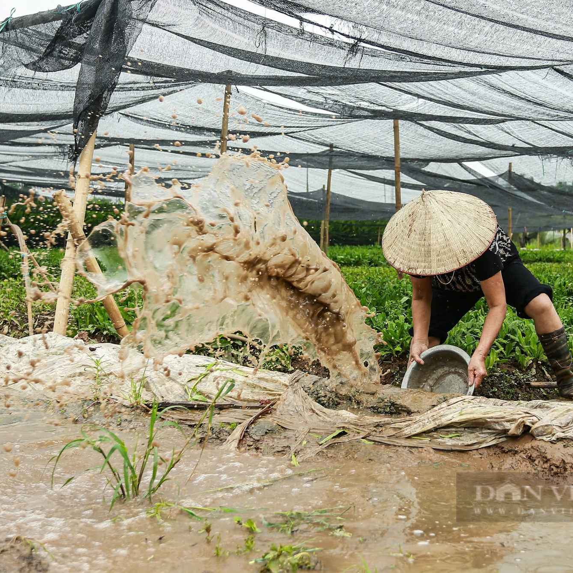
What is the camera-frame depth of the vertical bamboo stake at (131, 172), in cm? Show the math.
Edges: (133, 143), (127, 202)
Real span across the view: about 24.4 cm
Span in the image = sqrt((133 - 127)^2 + (202 - 143)^2) = 59 px
Focal length: about 590 px
Distance from the camera = focal length * real span / span in the image = 590 * 24.4 / 59 = 244.0 cm
